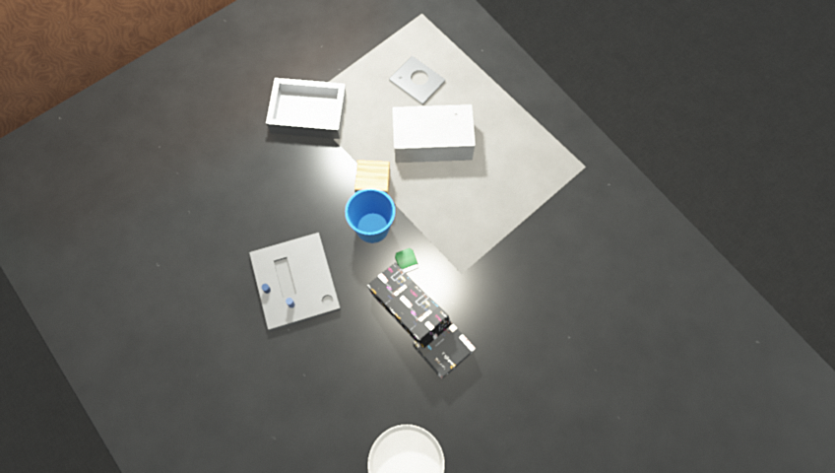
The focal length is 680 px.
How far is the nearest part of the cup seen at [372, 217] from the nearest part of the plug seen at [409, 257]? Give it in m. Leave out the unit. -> 0.033
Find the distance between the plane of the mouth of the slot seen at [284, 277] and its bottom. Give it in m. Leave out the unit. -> 0.008
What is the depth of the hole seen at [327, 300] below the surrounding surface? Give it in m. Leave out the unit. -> 0.007
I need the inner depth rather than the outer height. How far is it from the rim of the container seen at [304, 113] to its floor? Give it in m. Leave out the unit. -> 0.027
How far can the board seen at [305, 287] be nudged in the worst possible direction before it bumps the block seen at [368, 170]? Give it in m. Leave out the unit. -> 0.086
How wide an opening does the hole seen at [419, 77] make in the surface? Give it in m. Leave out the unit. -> 0.032
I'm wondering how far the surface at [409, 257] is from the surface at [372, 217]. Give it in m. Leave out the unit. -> 0.097
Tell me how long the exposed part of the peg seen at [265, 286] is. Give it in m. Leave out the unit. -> 0.018
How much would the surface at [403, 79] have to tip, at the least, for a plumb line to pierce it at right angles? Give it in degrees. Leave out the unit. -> 2
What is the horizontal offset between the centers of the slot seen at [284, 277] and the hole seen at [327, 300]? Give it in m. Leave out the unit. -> 0.081
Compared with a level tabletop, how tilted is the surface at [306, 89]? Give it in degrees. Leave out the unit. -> 84
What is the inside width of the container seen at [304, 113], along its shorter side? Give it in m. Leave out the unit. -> 0.074
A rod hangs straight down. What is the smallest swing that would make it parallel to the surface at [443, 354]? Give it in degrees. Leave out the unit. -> 90
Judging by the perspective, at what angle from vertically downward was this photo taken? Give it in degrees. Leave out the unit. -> 20
